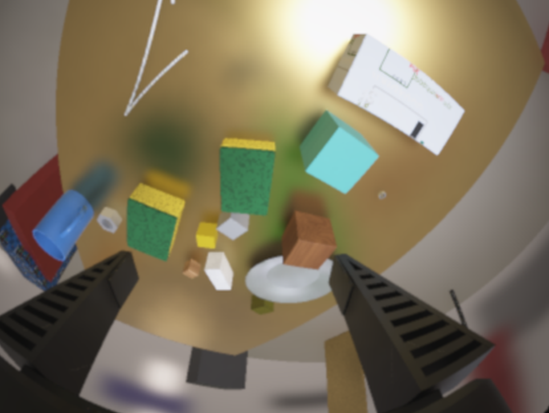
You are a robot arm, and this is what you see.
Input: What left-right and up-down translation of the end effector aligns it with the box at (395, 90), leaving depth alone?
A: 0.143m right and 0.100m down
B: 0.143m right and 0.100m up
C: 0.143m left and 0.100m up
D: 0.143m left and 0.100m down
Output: B: 0.143m right and 0.100m up
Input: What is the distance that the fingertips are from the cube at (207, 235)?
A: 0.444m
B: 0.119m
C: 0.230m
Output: C: 0.230m
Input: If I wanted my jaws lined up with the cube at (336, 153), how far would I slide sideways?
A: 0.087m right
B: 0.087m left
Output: A: 0.087m right
